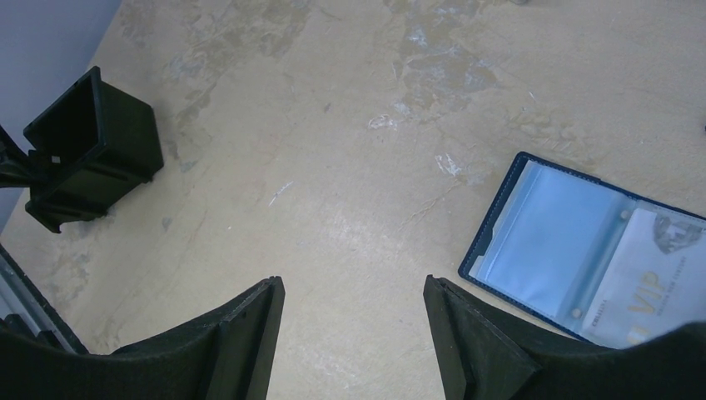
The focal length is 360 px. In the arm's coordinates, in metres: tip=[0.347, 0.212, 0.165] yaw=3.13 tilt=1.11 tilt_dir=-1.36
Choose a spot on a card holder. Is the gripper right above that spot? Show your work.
Card holder: at (540, 258)
Going straight down, the gripper lands at: (435, 282)
Error right in the picture ≈ 0.076 m
Error up in the picture ≈ 0.015 m
Picture right, in the arm's axes = (cos(yaw), sin(yaw)) = (cos(3.13), sin(3.13)) = (-1.000, 0.012)
Picture up, in the arm's axes = (-sin(yaw), cos(yaw)) = (-0.012, -1.000)
Move = error right × picture right + error up × picture up = 0.076 × (-1.000, 0.012) + 0.015 × (-0.012, -1.000) = (-0.076, -0.014) m
Target = tip + move = (0.347, 0.212) + (-0.076, -0.014) = (0.271, 0.198) m
Length of the move = √((-0.076)² + (-0.014)²) = 0.077 m
Lined up (within 0.02 m)? 0.077 ≥ 0.02, so no
